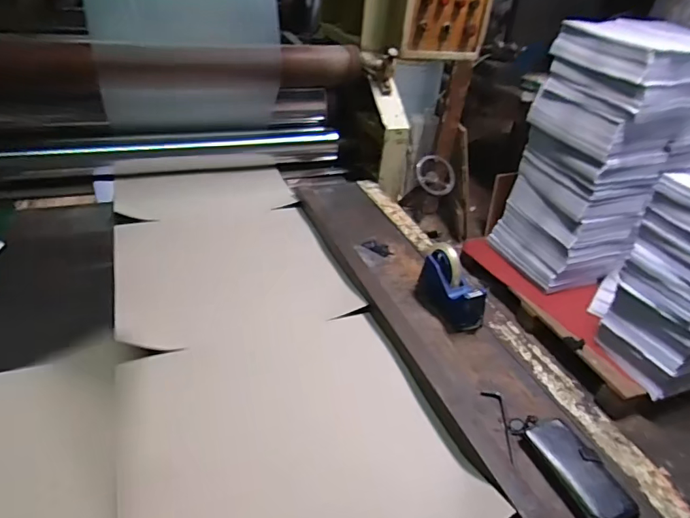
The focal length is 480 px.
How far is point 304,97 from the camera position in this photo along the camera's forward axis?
4.859ft

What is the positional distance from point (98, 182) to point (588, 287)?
2.15 metres

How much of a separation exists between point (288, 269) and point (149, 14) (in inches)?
28.14

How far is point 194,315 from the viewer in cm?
90.2

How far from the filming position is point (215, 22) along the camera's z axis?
1.21 metres

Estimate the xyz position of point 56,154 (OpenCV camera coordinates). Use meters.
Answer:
(-0.755, -0.275, 1.261)

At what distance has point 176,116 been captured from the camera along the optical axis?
4.362ft

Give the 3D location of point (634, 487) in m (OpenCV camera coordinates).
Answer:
(0.401, 0.317, 0.651)

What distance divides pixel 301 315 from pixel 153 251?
38.0 cm

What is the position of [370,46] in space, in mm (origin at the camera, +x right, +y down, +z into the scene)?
(78, -648, 1447)

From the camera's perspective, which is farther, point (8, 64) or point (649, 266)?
point (649, 266)

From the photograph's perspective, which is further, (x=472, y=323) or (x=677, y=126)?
(x=677, y=126)

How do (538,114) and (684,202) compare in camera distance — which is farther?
(538,114)

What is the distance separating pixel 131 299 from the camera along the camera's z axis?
2.987 ft

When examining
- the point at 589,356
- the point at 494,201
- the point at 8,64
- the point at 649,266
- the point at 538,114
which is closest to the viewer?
the point at 8,64

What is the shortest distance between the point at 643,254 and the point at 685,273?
15.6 cm

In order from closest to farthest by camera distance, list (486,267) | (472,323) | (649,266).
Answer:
(472,323) → (649,266) → (486,267)

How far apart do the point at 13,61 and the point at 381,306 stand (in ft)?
3.43

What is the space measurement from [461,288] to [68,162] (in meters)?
1.07

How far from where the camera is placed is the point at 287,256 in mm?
1085

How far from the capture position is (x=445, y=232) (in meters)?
2.83

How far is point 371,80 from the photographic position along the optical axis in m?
1.39

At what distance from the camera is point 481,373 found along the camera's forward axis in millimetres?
810
